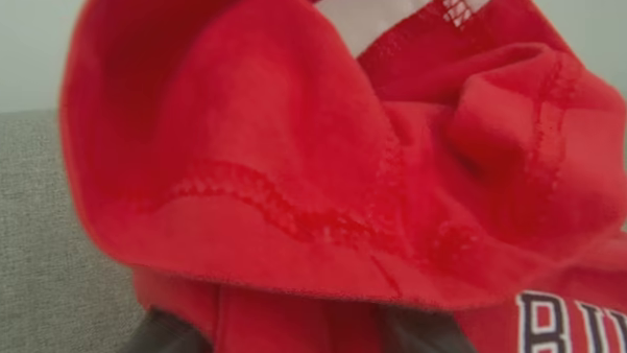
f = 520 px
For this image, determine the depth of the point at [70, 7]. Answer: 0.323 m.
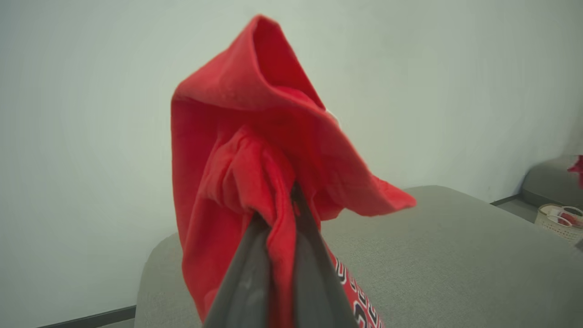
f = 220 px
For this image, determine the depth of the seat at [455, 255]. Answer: 0.474 m.
